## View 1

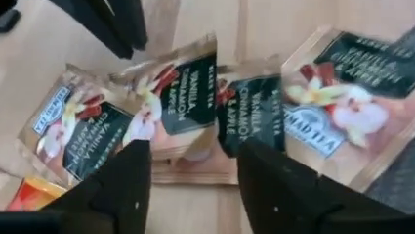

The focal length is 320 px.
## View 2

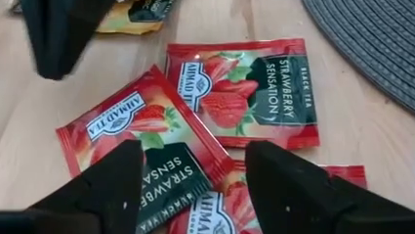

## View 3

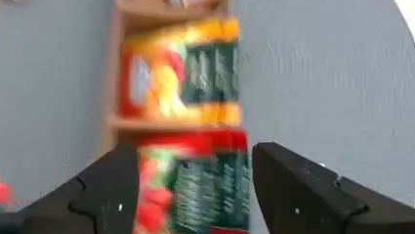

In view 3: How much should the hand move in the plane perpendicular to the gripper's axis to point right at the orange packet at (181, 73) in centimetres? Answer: left by 0.1 cm, up by 0.1 cm
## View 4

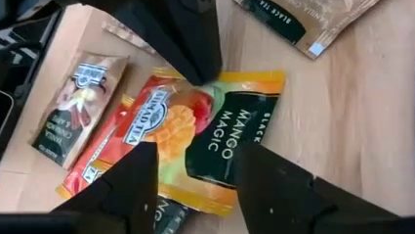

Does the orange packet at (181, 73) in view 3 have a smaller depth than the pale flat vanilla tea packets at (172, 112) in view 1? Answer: no
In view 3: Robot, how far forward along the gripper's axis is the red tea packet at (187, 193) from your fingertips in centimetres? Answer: 4.5 cm
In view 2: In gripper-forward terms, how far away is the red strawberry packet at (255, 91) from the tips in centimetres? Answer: 5.3 cm
